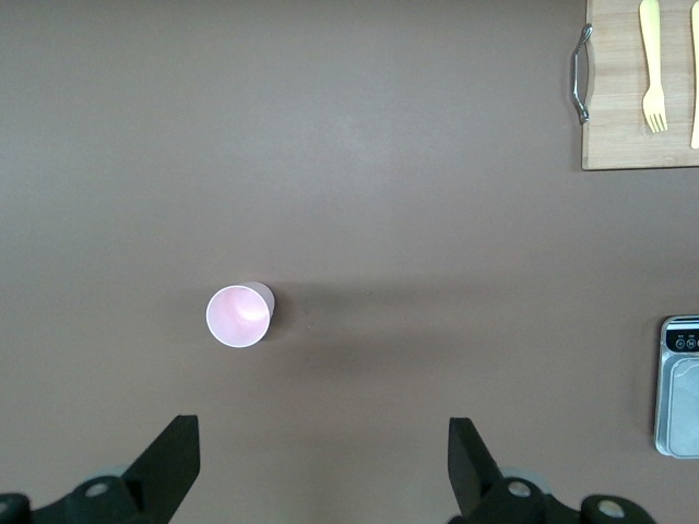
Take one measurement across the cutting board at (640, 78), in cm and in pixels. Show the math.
Real span ≈ 17.1 cm
Endpoints: (640, 28), (640, 167)
Span in the image = 167 − 28 = 139 px
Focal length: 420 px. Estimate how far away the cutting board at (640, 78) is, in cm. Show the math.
Depth = focal length × real span ÷ span in the image = 420 × 17.1 ÷ 139 = 51.7 cm
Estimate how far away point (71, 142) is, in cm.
55.8
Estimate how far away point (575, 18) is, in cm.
52.9
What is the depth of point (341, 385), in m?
0.607
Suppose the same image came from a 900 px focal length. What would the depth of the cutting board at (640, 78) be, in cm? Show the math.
Depth = focal length × real span ÷ span in the image = 900 × 17.1 ÷ 139 = 110.7 cm
